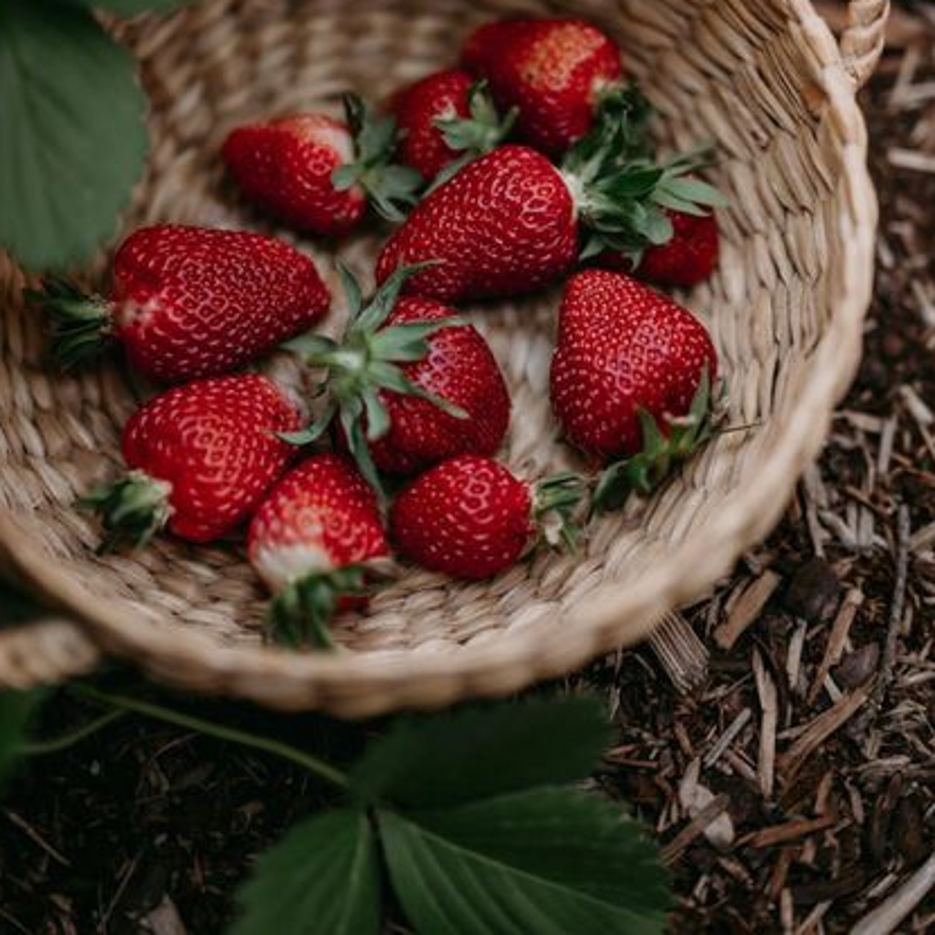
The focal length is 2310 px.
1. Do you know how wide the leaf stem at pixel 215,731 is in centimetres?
0.4 centimeters
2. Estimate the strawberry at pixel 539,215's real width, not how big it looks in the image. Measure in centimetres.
3.2 centimeters
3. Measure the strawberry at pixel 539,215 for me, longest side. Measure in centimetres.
7.8 centimeters
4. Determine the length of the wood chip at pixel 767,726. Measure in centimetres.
3.6 centimeters
